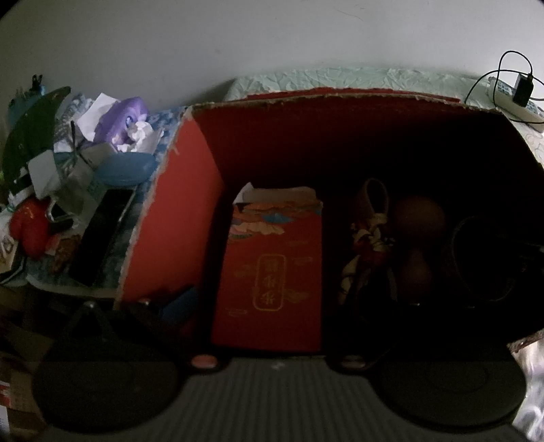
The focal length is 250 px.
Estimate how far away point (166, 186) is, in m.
0.155
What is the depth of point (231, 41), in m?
0.421
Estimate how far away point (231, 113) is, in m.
0.190
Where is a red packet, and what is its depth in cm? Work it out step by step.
Pixel: (272, 269)
Edge pixels: (221, 270), (321, 273)
Apparent size = √((321 - 221)² + (273 - 270)²) = 100 px
Real size ≈ 7.9 cm
Distance = focal length · real size / apparent size = 250 · 7.9 / 100 = 19.8 cm
